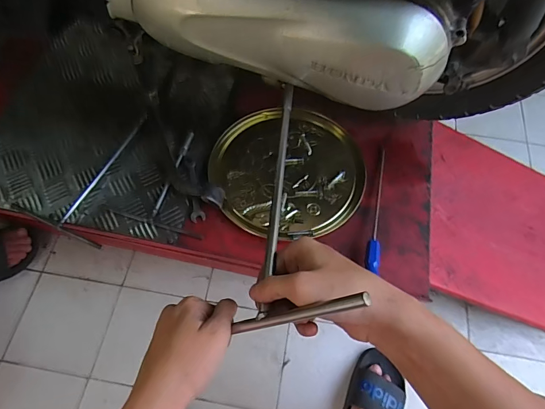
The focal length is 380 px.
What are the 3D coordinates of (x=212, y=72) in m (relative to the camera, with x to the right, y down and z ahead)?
(-0.124, -0.271, 0.780)

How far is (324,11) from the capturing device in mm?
372

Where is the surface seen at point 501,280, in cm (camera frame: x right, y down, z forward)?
(49.4, 16.3, 81.6)

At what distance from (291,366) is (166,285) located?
0.338m

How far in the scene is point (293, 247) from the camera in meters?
0.329

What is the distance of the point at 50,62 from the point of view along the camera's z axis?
0.781 meters

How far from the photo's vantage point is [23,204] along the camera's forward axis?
632 millimetres

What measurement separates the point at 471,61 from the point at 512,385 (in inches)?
14.56

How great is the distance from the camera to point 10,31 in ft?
1.487

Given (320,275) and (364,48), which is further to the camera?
(364,48)

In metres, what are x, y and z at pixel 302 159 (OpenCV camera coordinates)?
(0.054, -0.079, 0.666)

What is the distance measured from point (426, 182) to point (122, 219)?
0.514 meters

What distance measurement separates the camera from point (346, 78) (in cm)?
40.9

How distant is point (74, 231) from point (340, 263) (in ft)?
1.542

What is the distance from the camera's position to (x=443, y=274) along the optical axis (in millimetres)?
763

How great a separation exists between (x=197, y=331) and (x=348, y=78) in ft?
0.972

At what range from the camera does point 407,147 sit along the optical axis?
68.9 cm

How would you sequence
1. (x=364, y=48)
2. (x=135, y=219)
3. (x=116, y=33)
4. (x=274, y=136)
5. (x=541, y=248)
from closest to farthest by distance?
(x=364, y=48)
(x=116, y=33)
(x=135, y=219)
(x=274, y=136)
(x=541, y=248)

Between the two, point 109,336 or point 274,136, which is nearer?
point 274,136

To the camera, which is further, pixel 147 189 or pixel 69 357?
pixel 69 357

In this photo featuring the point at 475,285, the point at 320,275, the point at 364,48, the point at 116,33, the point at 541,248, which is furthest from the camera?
the point at 541,248

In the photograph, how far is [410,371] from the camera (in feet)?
0.937

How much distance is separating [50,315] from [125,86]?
53.6 cm
